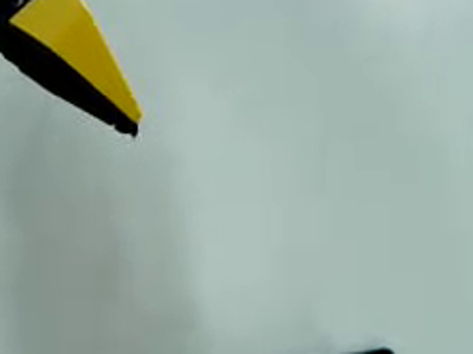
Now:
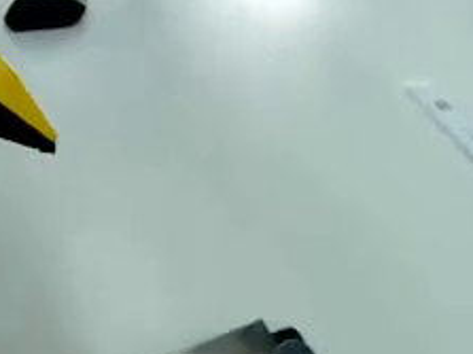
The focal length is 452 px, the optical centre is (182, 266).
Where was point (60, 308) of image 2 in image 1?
[131, 259]
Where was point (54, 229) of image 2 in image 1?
[141, 156]
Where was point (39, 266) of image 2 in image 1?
[115, 199]
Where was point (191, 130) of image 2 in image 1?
[328, 61]
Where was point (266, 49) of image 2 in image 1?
out of view
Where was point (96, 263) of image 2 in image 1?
[184, 211]
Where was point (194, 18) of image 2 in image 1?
out of view
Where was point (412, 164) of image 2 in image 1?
out of view
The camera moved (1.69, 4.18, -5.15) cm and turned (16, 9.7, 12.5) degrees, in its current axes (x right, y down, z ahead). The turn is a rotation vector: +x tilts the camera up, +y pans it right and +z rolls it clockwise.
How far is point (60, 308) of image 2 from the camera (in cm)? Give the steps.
Match in image 1: (131, 259)
Lens distortion: small
Corrected for the turn = (131, 259) rotated by (-16, -9.7, -12.5) degrees = (62, 411)
Disparity in y = 411 - 308 = 103 px
Pixels from centre = 411 - 266 = 145 px
Depth = (focal length × move down - pixels from centre × move ahead) / disparity = (452 × 4.18 - 145 × (-5.15)) / 103 = (1889.36 - (-746.75)) / 103 = 2636.11 / 103 = 25.6 cm
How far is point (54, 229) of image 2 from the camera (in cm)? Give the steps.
Match in image 1: (141, 156)
Lens distortion: too large to triangulate
Depth by eye ≈ 29.1 cm
